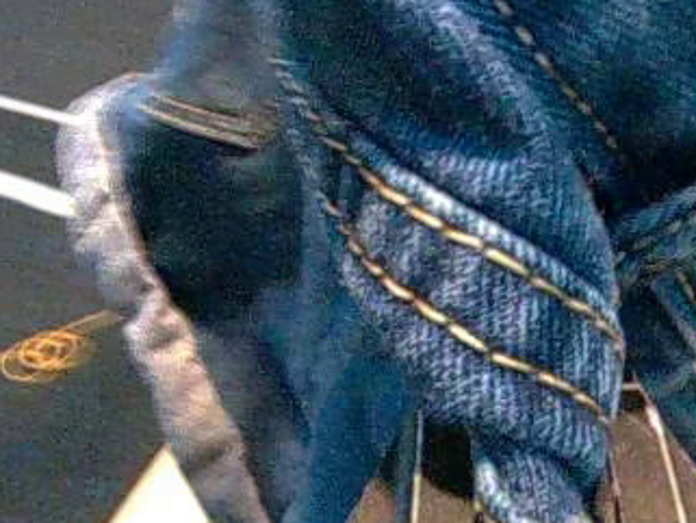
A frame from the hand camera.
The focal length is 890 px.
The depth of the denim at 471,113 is 0.074 m.
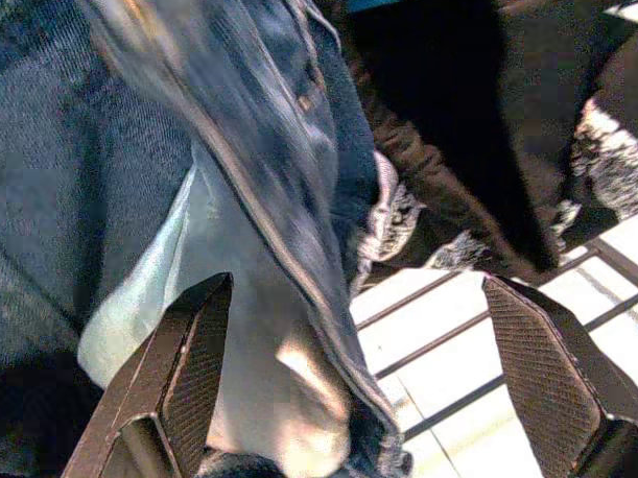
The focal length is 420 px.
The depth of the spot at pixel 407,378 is 0.812 m.
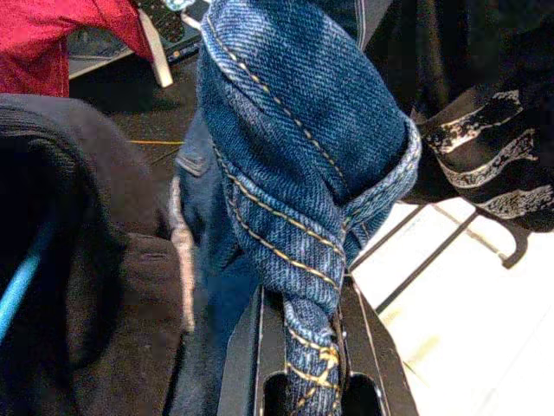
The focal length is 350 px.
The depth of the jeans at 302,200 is 0.076 m.
